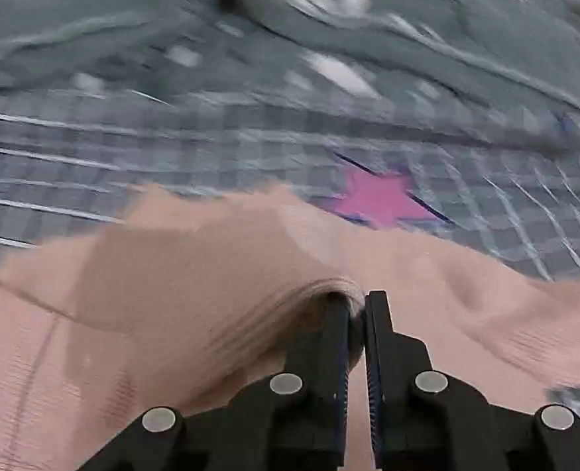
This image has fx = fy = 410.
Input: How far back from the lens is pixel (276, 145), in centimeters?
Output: I'd say 39.7 centimeters.
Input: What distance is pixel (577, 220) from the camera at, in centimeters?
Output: 35.4 centimeters, roughly.
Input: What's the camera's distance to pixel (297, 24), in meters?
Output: I'd say 0.392 meters.
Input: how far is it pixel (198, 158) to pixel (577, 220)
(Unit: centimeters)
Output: I'd say 39.6 centimeters.
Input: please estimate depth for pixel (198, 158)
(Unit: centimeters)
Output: 38.5 centimeters.
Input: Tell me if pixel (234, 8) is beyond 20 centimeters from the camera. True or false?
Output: true
